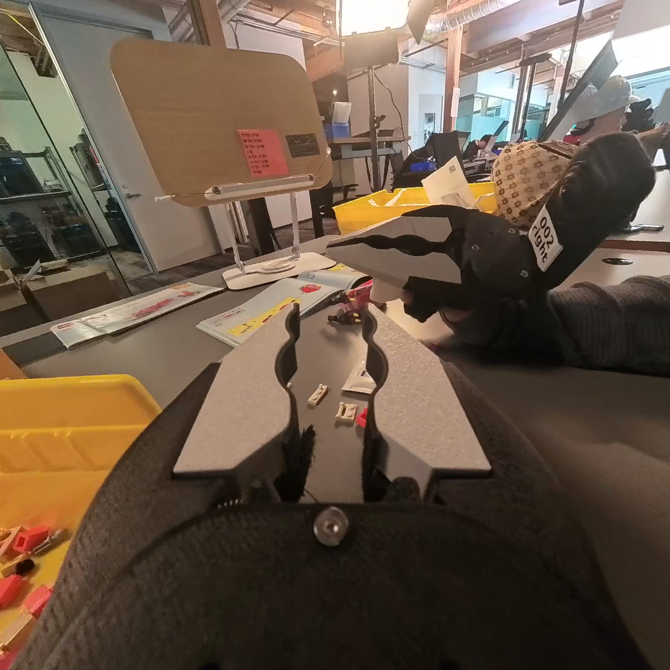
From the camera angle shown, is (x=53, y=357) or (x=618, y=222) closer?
(x=618, y=222)

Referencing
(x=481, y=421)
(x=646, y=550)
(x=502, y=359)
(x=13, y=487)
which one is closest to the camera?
(x=481, y=421)

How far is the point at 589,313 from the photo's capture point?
0.228m

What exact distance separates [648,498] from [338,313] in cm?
31.3

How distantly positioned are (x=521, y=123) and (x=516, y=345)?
261.29 inches

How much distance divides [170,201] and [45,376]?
4068 mm

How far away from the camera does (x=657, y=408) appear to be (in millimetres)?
197

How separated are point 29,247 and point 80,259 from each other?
870 millimetres

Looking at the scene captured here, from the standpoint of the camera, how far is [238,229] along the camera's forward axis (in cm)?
464.6

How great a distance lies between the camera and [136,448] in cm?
6.7

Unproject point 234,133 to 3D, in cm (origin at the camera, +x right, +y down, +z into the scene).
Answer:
(-17.7, -35.3, 49.3)

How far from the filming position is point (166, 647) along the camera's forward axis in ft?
0.124

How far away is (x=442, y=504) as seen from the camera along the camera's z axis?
61 mm

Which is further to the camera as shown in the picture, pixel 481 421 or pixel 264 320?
pixel 264 320

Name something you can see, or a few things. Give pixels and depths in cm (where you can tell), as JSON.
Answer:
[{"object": "yellow bin", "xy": [54, 427], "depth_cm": 13.2}, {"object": "grey table", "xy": [152, 359], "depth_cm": 33.6}, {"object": "open booklet", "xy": [275, 308]}]

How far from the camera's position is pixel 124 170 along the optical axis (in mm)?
3177

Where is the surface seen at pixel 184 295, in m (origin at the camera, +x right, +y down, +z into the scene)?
(-0.276, -0.072, 0.517)

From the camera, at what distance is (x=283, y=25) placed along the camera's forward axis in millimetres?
3962
